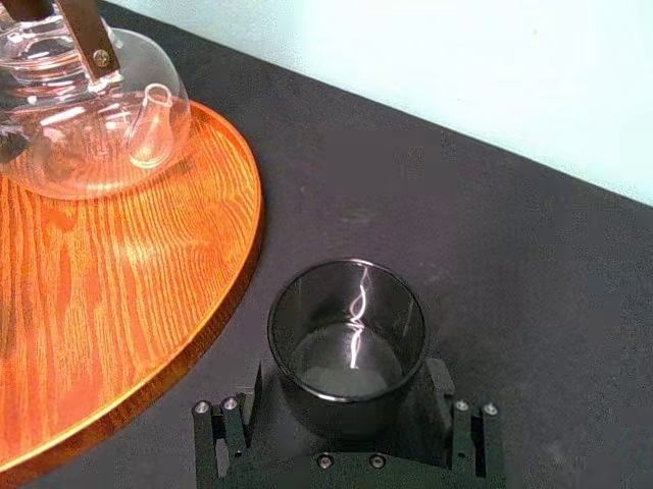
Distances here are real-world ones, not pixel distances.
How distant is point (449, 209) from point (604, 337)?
0.395 ft

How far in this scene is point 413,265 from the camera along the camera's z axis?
0.25 metres

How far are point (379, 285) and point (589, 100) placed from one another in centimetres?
21.4

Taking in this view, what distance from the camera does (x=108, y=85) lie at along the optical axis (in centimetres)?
24.6

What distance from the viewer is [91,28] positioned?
0.722 feet

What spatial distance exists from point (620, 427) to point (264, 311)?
187 millimetres

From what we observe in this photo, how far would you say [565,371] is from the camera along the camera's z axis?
20.6 cm

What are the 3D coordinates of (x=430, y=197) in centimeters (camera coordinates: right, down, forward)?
(7.3, -3.9, 29.1)

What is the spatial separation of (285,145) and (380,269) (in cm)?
19.1

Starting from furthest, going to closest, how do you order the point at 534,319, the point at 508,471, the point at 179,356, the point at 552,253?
the point at 552,253 → the point at 534,319 → the point at 179,356 → the point at 508,471

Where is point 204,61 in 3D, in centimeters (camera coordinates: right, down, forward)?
(-13.7, -20.9, 44.0)

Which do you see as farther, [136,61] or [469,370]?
[136,61]

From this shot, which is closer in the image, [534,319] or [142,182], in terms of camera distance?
[534,319]

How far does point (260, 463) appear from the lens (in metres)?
0.18

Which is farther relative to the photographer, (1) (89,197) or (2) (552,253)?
(1) (89,197)

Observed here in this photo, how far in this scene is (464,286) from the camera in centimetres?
24.1

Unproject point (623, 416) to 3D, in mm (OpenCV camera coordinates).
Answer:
(142, 80, 191)

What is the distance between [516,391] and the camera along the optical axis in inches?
7.87

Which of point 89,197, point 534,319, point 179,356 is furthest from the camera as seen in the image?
point 89,197

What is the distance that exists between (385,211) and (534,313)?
11.4cm

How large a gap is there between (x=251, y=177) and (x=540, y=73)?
22.1 centimetres

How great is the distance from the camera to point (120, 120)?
0.25 meters

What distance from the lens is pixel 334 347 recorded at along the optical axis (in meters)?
0.22
